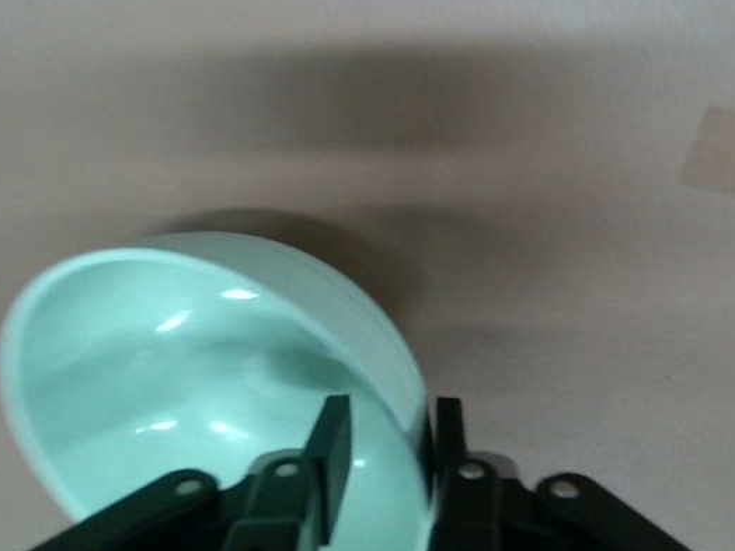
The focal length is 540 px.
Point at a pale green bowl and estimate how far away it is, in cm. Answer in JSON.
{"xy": [192, 349], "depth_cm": 19.0}
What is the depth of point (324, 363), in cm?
19.0
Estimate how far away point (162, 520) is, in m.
0.100
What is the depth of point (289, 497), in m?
0.109
